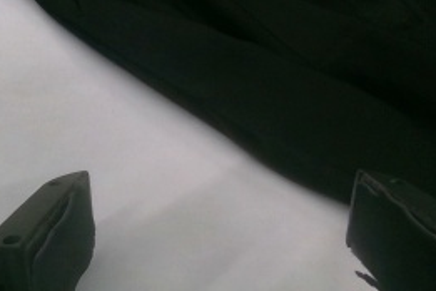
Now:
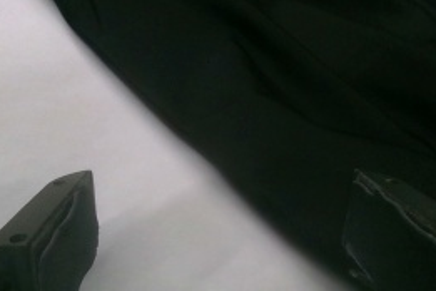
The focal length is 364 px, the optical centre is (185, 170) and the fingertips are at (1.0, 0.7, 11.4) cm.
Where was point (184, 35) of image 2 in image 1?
[163, 28]
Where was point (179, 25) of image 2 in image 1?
[159, 18]
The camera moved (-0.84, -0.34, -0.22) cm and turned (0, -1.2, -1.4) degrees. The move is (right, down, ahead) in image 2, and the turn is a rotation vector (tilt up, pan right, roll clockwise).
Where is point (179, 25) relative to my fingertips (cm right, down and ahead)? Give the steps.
Same point in image 1: (159, 18)
Lens distortion: small
Without the rotation = (159, 18) rotated by (0, 1.2, 1.4) degrees = (170, 18)
Parallax in x = 170 − 179 = -9 px, too small to triangulate
Depth by eye ≈ 16.1 cm
Right of the camera = (x − centre x) × depth ÷ focal length = (179 − 185) × 16.1 ÷ 364 = -0.3 cm
Down from the camera = (y − centre y) × depth ÷ focal length = (25 − 170) × 16.1 ÷ 364 = -6.4 cm
Offset = (right, down, depth) − fingertips = (-0.3, -6.4, 16.1) − (1.0, 0.7, 11.4) = (-1.3, -7.1, 4.7) cm
If I closed now, would that point be between the fingertips? no
